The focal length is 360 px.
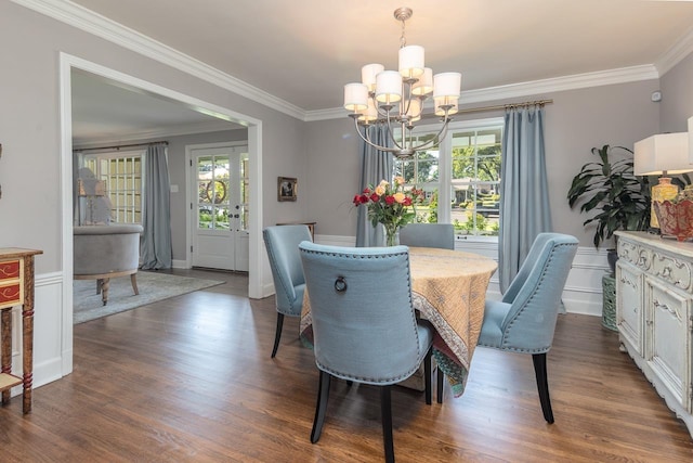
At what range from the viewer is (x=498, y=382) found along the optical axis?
2311mm

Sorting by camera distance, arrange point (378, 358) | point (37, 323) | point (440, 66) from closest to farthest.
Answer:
point (378, 358) < point (37, 323) < point (440, 66)

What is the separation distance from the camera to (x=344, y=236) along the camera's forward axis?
502cm

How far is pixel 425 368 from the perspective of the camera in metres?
2.06

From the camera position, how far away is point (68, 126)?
7.92 ft

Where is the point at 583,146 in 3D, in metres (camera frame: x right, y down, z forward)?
(2.47, -0.88, 3.77)

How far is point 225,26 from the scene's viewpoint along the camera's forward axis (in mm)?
2691

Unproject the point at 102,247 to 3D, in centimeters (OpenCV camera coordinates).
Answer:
(-264, 18, 391)

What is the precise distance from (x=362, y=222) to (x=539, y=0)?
2849mm

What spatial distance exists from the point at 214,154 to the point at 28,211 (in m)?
4.08

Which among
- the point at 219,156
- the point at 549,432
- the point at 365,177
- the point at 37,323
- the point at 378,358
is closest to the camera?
the point at 378,358

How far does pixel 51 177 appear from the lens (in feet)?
7.61

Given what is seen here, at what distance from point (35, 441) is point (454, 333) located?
2.05m

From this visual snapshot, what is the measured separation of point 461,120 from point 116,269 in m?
4.29

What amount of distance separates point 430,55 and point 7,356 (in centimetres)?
367

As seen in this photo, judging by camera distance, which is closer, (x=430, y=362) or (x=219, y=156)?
(x=430, y=362)

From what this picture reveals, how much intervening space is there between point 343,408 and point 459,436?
62 centimetres

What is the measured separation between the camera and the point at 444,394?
2.18 m

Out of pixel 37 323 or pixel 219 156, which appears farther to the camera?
pixel 219 156

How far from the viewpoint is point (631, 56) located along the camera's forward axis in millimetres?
3264

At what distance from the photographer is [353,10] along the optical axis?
2441mm

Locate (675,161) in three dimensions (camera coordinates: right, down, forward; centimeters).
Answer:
(215, -46, 237)

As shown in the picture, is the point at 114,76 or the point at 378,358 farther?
the point at 114,76
